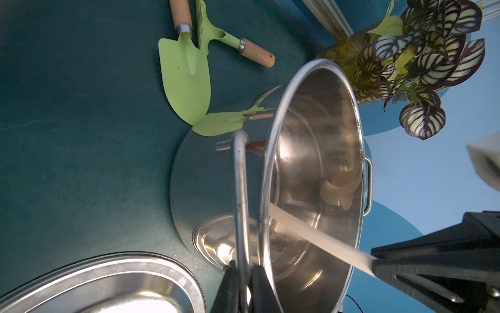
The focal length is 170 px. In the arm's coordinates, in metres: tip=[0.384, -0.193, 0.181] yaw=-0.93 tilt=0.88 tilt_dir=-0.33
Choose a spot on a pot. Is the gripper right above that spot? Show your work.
Pot: pixel (306, 167)
Spot straight below the gripper: (247, 261)
Offset right in the image ≈ 0.227 m
Offset up in the image ≈ 0.037 m
Image right, in the arm's axes = (cos(yaw), sin(yaw)) = (cos(-0.93), sin(-0.93)) = (0.598, -0.802)
Image up, in the arm's axes = (-sin(yaw), cos(yaw)) = (0.802, 0.598)
Move = offset right × image right + offset up × image up = 0.227 × (0.598, -0.802) + 0.037 × (0.802, 0.598) = (0.165, -0.160) m
Target = tip + move = (0.384, -0.193) + (0.165, -0.160) = (0.549, -0.353) m
Length of the move = √(0.165² + (-0.160)²) = 0.230 m
Lined up (within 0.02 m)? 0.230 ≥ 0.02, so no
